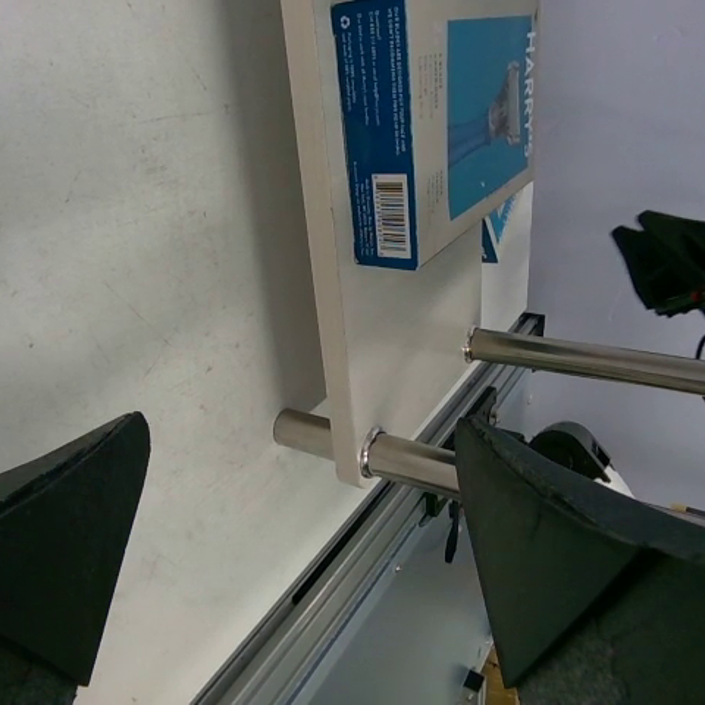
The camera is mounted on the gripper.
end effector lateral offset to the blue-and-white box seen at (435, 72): 5.1 centimetres right
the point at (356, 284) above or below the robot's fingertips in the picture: above
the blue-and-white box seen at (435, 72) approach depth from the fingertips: 17.6 centimetres
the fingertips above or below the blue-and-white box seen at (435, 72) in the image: below
